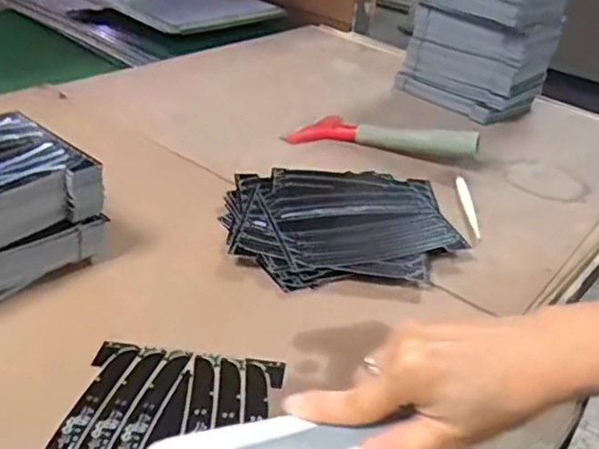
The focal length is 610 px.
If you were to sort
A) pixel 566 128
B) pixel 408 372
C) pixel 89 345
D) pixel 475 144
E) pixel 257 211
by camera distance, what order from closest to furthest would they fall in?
pixel 408 372 < pixel 89 345 < pixel 257 211 < pixel 475 144 < pixel 566 128

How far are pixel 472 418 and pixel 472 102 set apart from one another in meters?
0.587

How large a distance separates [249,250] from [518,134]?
43.4 centimetres

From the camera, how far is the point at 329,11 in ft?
4.763

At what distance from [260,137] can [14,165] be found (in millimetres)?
324

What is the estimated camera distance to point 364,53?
1041 millimetres

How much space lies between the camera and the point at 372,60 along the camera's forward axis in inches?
40.13

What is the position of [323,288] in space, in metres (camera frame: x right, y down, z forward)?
(0.018, 0.050, 0.473)

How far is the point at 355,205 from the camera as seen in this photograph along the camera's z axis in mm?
559

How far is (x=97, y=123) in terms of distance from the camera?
69.2 centimetres

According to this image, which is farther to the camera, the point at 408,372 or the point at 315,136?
the point at 315,136

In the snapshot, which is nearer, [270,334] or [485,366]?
[485,366]

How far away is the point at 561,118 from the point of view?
0.814m

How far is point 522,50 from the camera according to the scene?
73.7 centimetres

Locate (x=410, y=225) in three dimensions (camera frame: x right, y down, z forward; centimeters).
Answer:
(9.8, 0.1, 54.1)

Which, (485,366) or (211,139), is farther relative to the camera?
(211,139)

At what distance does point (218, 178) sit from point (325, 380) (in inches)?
11.38

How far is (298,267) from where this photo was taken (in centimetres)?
48.3

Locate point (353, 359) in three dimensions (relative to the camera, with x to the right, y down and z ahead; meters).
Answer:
(0.037, 0.093, 0.420)

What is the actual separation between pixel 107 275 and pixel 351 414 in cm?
25.1

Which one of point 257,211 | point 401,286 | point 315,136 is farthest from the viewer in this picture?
point 315,136

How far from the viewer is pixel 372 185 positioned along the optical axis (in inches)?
23.57

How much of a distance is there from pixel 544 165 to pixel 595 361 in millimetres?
441
